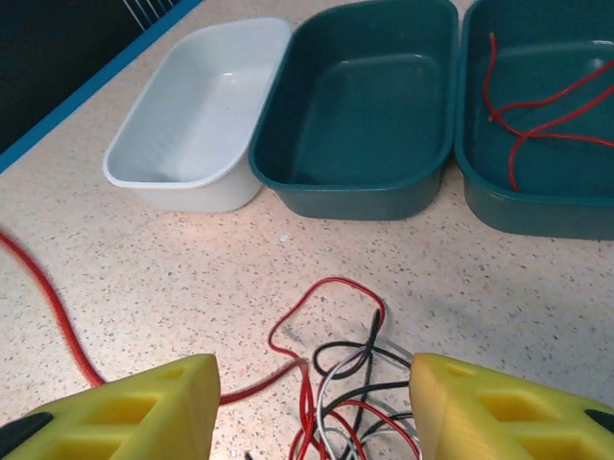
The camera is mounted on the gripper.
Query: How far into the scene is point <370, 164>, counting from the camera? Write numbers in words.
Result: Thirty-six centimetres
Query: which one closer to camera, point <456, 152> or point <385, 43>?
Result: Point <456, 152>
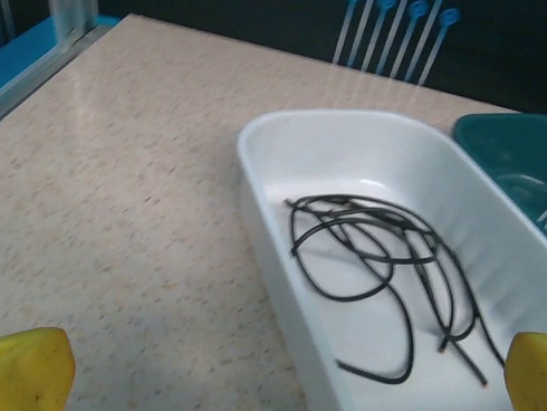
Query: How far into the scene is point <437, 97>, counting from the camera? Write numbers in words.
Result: Fifty-two centimetres
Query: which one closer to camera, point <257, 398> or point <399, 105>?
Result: Point <257, 398>
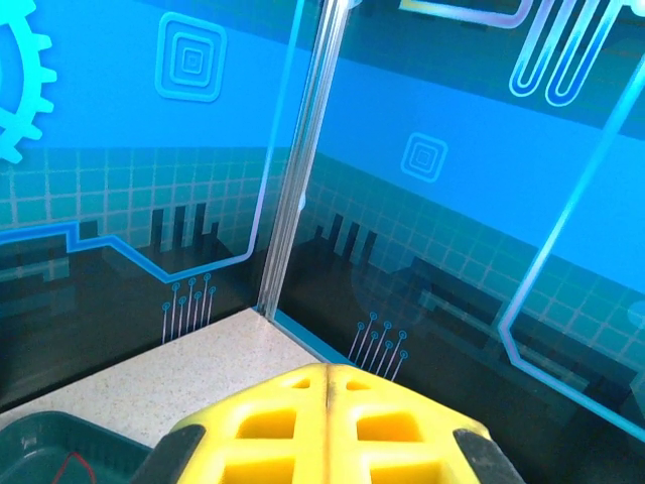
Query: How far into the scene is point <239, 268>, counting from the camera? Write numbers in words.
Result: Eighty-eight centimetres
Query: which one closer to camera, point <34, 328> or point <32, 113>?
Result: Point <32, 113>
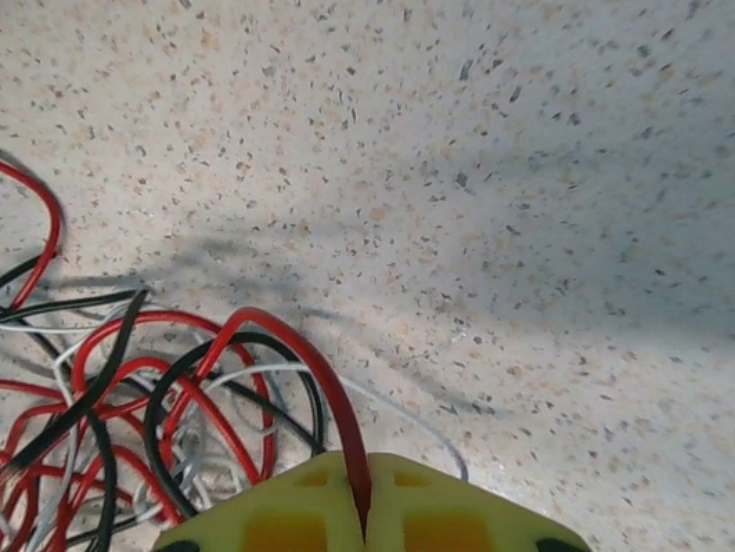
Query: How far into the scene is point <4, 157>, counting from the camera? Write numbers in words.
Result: Twenty centimetres
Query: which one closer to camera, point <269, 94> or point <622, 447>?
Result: Point <622, 447>
